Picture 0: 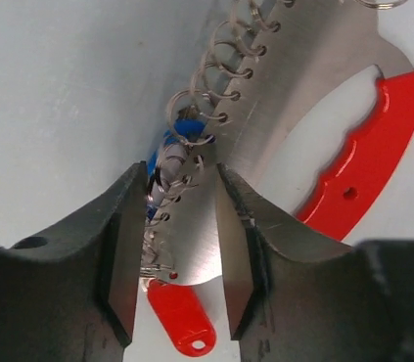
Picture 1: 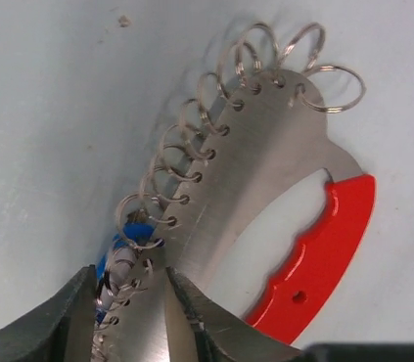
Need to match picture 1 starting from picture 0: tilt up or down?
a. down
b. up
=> b
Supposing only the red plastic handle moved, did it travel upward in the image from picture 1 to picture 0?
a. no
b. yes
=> b
